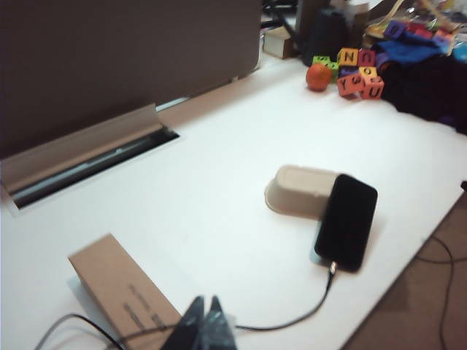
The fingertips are 0.37 meters off the tabletop.
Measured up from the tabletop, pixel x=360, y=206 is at 0.05 meters.
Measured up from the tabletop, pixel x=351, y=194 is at 0.06 meters.
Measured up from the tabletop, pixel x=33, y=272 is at 0.00 meters.
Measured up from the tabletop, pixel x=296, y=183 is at 0.05 meters.
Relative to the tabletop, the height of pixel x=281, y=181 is 0.05 meters.
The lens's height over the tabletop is 0.46 meters.
